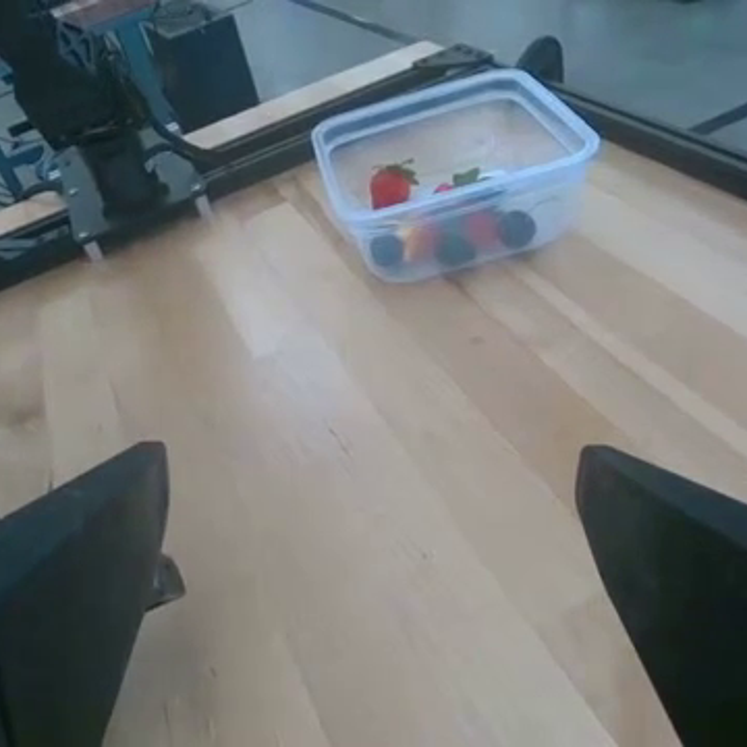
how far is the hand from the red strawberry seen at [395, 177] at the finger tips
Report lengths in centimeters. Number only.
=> 44.3
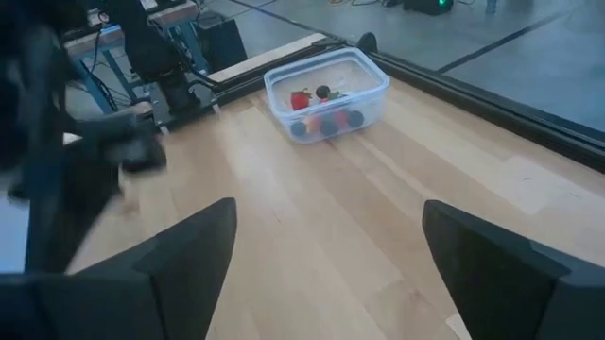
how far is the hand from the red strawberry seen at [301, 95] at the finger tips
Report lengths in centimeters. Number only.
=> 43.8
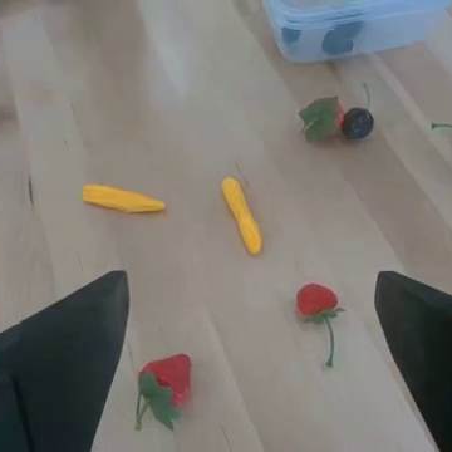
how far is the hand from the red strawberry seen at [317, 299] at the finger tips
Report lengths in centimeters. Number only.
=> 17.2
